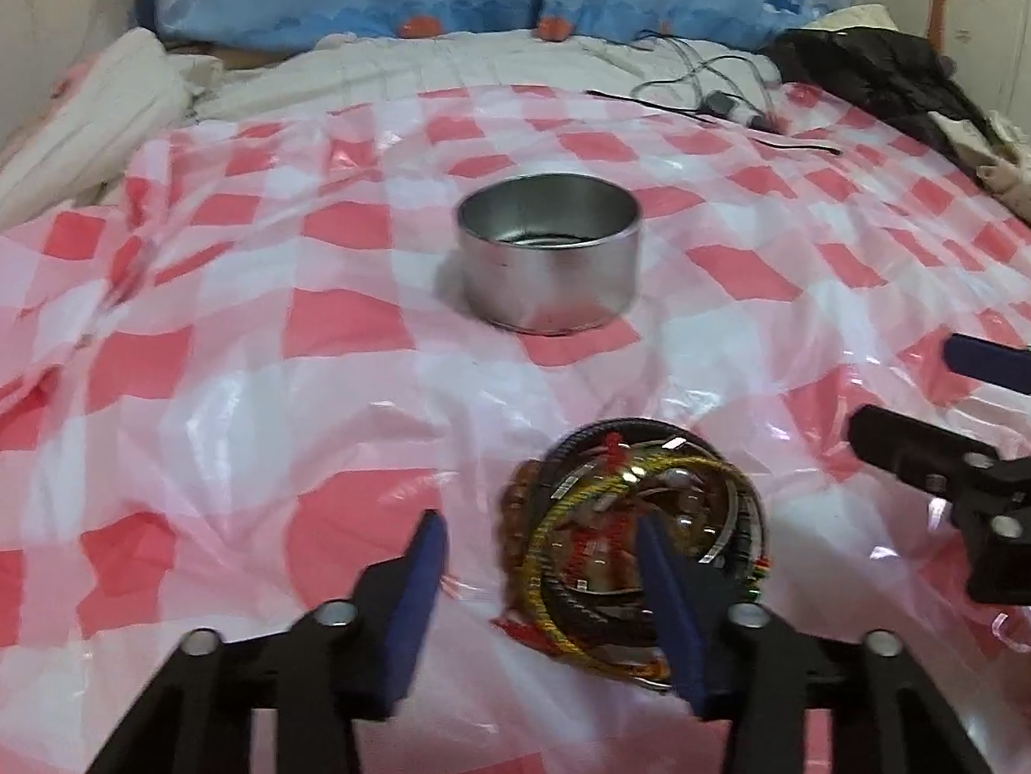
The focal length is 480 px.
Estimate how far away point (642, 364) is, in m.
0.216
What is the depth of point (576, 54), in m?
0.683
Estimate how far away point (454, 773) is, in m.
0.092
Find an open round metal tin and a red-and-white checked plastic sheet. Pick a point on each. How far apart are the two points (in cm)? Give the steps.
Open round metal tin: pixel (549, 261), depth ≈ 20.9 cm
Red-and-white checked plastic sheet: pixel (246, 378), depth ≈ 16.6 cm
Offset across the image ≈ 13.2 cm
Depth offset = 20.9 − 16.6 = 4.3 cm
Straight-line distance = √(offset across the image² + depth offset²) = √(13.2² + 4.3²) = 13.9 cm
